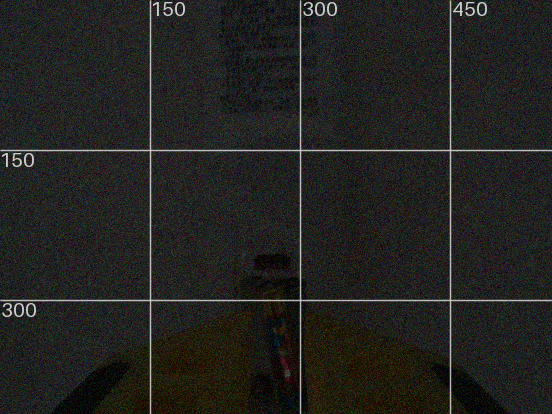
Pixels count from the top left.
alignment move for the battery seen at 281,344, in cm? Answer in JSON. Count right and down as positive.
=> {"right_cm": 0.1, "down_cm": 1.5}
